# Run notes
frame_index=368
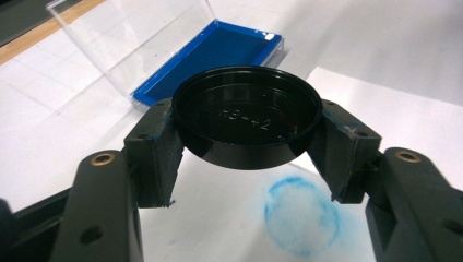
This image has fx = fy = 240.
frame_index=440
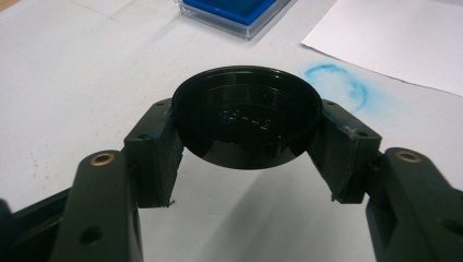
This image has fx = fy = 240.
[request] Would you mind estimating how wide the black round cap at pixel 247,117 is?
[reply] 4.8cm
